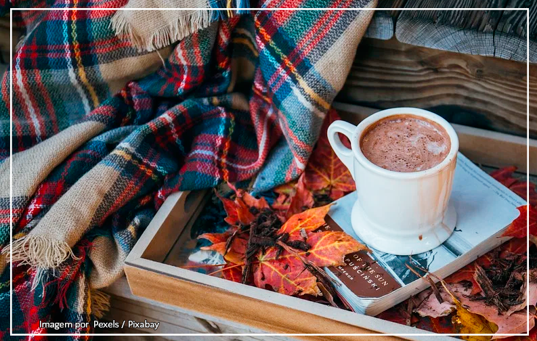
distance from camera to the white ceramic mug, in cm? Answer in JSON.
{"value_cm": 64.4}

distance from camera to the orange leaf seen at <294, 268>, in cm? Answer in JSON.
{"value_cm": 69.2}

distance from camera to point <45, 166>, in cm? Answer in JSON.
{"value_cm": 75.9}

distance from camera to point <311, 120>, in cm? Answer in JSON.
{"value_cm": 76.3}

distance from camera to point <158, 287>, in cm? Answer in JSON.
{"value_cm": 69.9}

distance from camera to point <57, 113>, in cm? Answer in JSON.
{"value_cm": 83.0}

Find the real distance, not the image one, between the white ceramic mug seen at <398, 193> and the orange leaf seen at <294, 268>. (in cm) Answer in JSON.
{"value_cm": 11.0}

